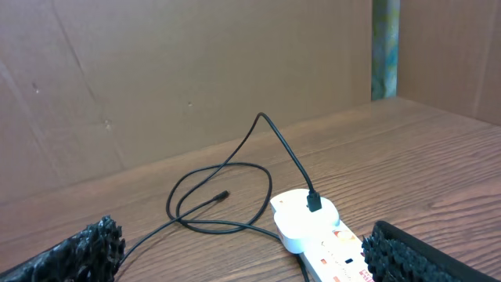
- Distance and direction, both horizontal and vertical, from the gripper's aim to the white adapter at (317, 237)?
- 72 mm right and 135 mm down should do it.
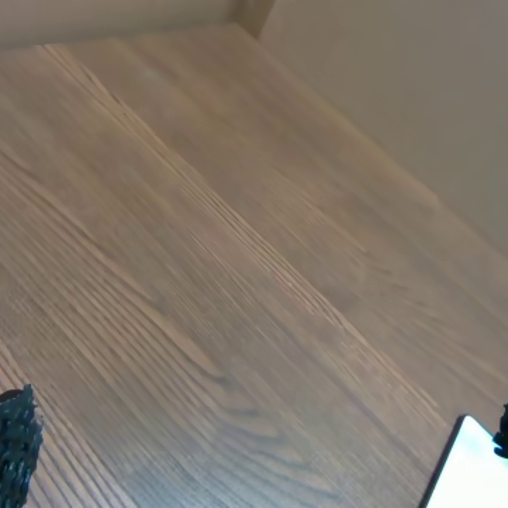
- Distance and direction, both horizontal and vertical, from the gripper's aim to the phone at (474, 480)?
- 209 mm right and 314 mm down should do it.
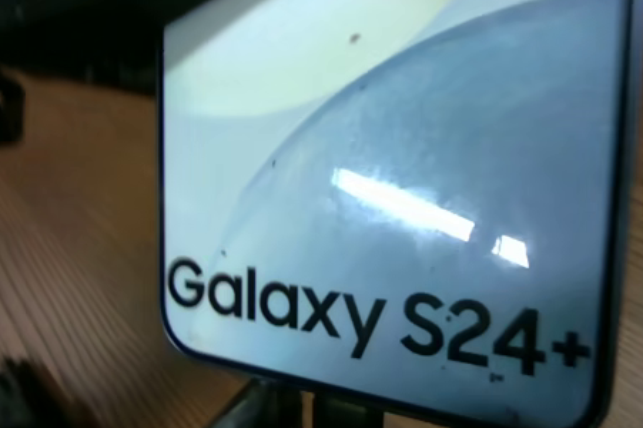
- Distance and direction, both horizontal and vertical, from the gripper's aim to the phone at (398, 93)?
- 2 mm right and 60 mm up should do it.
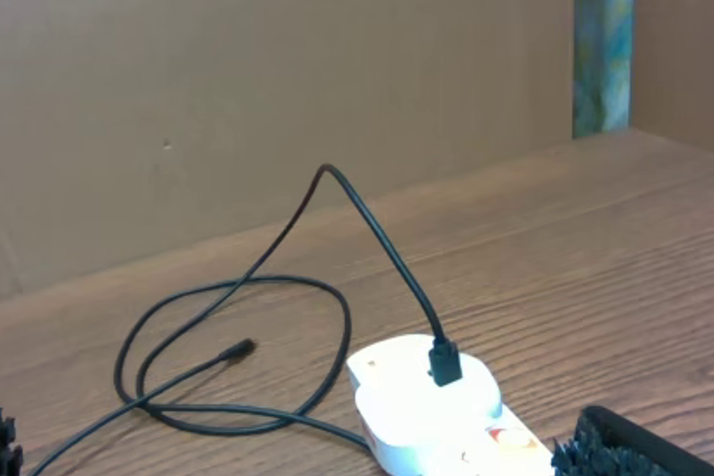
- Distance and direction, both horizontal and vertical, from the gripper's aim to the white adapter at (452, 443)?
- 72 mm right and 135 mm down should do it.
